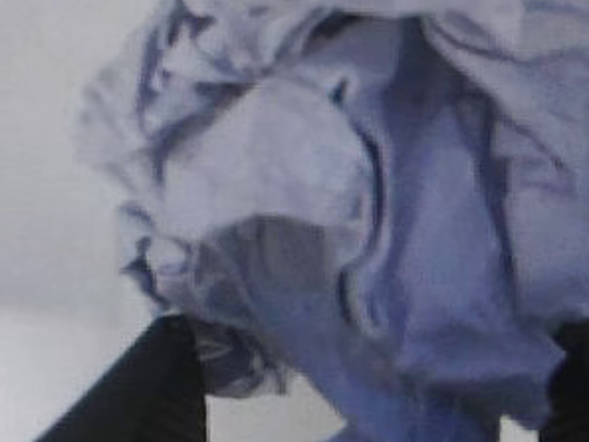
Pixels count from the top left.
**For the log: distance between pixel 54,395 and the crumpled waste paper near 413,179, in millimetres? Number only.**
73

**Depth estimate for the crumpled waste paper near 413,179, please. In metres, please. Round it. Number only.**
0.09

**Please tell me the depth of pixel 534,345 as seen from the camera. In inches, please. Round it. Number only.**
4

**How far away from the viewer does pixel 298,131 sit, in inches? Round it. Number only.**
4

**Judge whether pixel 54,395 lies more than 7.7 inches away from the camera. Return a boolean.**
false

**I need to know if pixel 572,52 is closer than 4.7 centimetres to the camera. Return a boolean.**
false

